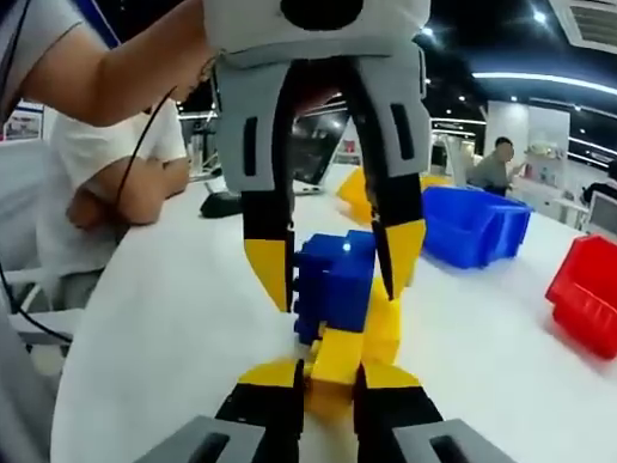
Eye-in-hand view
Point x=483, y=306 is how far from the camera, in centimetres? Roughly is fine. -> 18 centimetres
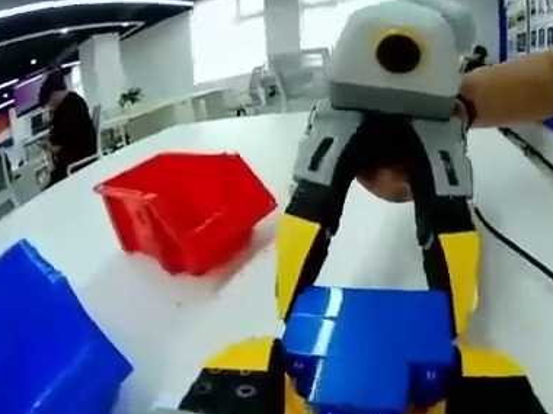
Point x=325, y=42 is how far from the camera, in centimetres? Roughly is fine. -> 430 centimetres
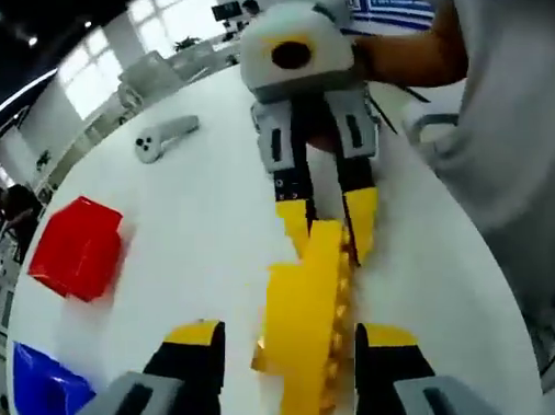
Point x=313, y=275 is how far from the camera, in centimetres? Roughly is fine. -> 12 centimetres
